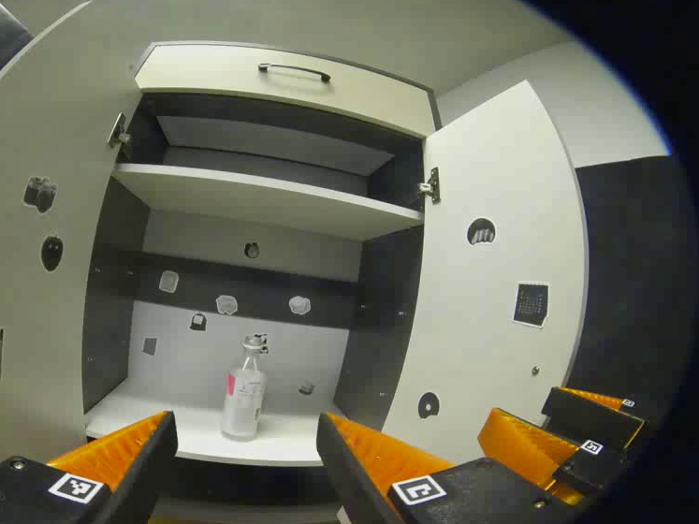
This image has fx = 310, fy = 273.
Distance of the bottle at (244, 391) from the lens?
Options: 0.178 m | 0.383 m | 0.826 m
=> 0.383 m
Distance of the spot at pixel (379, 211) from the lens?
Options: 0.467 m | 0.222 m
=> 0.467 m
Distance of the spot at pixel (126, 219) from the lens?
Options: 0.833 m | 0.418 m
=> 0.418 m
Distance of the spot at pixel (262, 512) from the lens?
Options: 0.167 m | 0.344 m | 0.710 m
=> 0.344 m
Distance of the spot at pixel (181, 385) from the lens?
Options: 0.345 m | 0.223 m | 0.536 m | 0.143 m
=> 0.536 m
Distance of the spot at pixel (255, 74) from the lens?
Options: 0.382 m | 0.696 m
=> 0.382 m
